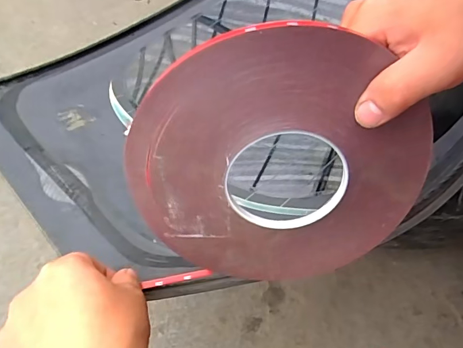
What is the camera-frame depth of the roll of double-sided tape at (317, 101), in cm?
25.6
